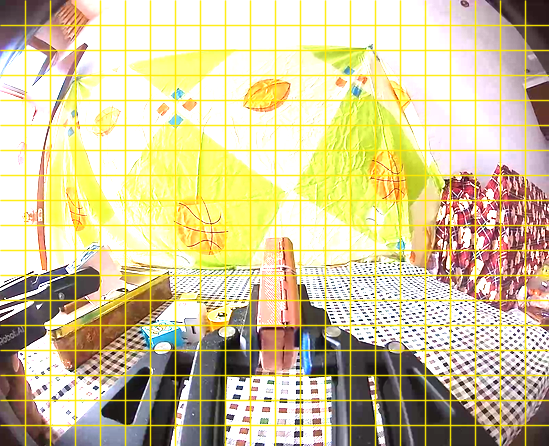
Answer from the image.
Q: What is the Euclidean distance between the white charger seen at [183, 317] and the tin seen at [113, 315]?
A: 103 millimetres
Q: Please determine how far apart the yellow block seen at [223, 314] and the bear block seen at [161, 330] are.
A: 84 millimetres
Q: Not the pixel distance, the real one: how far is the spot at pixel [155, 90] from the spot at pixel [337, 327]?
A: 757 millimetres
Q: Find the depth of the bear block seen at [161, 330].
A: 193 millimetres
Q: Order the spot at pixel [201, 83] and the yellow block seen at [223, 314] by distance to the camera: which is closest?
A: the yellow block seen at [223, 314]
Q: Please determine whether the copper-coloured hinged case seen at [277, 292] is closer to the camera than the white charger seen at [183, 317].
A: yep
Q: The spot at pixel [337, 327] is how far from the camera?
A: 80 millimetres
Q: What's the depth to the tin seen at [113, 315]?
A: 201 millimetres
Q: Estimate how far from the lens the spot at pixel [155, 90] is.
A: 468 millimetres
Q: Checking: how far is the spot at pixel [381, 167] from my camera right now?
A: 541 millimetres
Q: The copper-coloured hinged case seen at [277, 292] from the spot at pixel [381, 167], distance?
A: 585 millimetres
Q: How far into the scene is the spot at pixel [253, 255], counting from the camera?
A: 547 millimetres
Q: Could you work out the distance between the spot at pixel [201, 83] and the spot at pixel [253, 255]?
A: 544 millimetres
